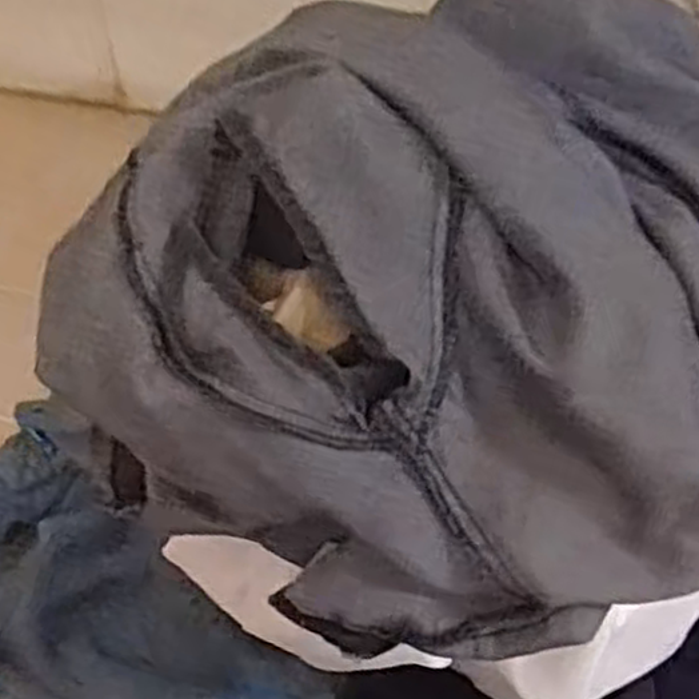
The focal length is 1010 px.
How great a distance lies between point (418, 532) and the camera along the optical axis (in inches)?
17.21

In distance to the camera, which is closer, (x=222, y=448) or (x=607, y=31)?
(x=222, y=448)

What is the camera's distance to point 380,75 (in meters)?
0.469

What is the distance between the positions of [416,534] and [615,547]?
0.286 feet

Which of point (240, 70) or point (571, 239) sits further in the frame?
point (240, 70)

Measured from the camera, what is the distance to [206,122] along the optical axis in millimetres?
490

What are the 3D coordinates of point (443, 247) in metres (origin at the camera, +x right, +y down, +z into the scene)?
(0.041, -0.042, 0.444)

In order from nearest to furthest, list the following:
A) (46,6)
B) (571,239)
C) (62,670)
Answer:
(571,239), (62,670), (46,6)

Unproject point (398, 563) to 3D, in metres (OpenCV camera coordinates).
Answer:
(0.022, 0.096, 0.443)

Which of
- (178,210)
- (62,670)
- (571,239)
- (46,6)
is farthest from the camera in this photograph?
(46,6)

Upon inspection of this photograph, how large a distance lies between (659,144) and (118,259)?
0.813 feet

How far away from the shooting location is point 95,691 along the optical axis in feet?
2.218

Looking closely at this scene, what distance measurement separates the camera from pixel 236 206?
0.462m

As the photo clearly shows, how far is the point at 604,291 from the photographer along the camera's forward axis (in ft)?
1.334

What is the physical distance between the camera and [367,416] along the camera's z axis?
16.91 inches

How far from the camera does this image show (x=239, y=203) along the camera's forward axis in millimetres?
463

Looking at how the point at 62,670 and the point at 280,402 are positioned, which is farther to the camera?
the point at 62,670

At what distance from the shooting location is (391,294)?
43.8cm

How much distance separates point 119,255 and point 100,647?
13.06 inches

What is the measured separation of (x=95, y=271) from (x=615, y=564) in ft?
0.896

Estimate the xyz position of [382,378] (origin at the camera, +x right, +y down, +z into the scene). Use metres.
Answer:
(0.014, 0.013, 0.430)

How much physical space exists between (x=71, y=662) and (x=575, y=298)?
460 mm

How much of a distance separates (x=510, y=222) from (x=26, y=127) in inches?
35.52
